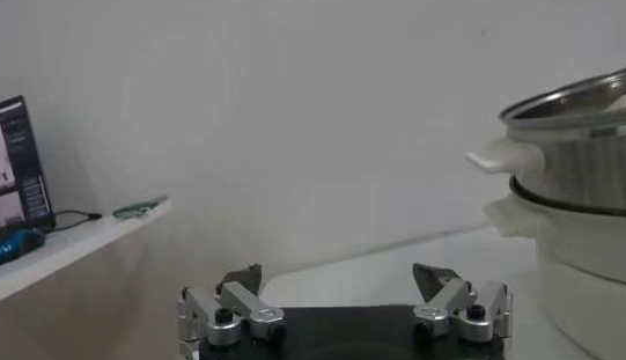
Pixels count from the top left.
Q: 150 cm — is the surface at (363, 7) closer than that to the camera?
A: yes
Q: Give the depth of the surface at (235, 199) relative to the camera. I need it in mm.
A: approx. 745 mm
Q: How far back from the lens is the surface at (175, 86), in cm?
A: approx. 72.3 cm
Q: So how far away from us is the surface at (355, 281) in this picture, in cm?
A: approx. 60.8 cm
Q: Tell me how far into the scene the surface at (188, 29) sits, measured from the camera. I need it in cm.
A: approx. 69.9 cm
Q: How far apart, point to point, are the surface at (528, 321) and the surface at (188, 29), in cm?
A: approx. 69.4 cm
